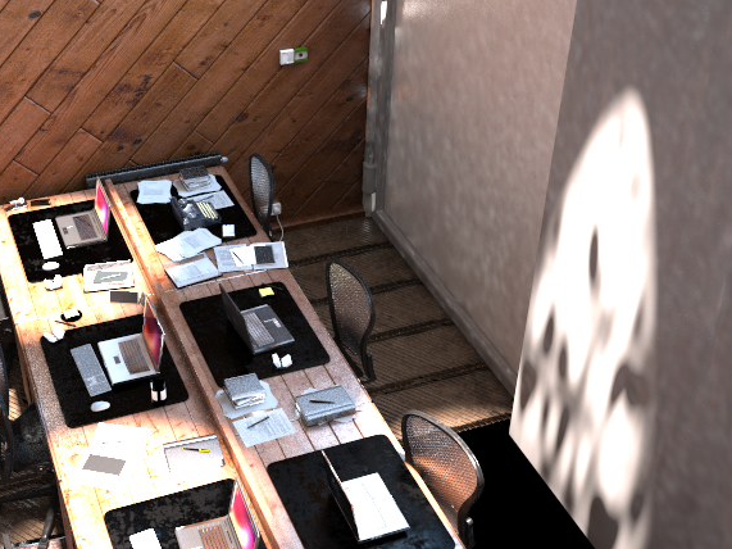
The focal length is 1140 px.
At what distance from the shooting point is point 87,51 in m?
7.53

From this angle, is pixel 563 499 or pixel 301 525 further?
pixel 563 499

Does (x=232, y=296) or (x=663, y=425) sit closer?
(x=663, y=425)

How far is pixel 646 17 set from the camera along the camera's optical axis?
4960 millimetres

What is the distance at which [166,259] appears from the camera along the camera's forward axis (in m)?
7.33

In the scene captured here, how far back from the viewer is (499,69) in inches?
272

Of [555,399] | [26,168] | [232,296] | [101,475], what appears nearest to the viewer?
[101,475]

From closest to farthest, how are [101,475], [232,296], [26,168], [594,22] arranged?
[594,22] → [101,475] → [232,296] → [26,168]

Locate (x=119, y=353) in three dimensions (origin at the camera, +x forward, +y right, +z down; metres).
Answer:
(6.47, -1.41, 0.45)

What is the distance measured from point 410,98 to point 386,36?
49 centimetres

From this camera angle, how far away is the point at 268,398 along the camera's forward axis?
6.29 metres

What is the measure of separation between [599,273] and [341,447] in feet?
5.25

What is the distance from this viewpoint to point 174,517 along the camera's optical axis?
219 inches

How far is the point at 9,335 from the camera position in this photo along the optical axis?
723 cm

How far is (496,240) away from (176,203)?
217 centimetres

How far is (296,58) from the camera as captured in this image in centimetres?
820

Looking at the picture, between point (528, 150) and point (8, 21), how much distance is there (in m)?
3.41

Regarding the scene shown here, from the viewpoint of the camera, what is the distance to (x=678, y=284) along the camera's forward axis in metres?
5.14

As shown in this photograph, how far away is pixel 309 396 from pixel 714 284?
7.59ft

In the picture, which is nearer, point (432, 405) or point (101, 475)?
point (101, 475)

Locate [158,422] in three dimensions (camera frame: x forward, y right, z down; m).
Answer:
(6.10, -1.12, 0.80)

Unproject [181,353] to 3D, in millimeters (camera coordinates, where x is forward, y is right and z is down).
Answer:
(6573, -1075, 459)

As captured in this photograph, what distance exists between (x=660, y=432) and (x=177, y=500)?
7.79 ft
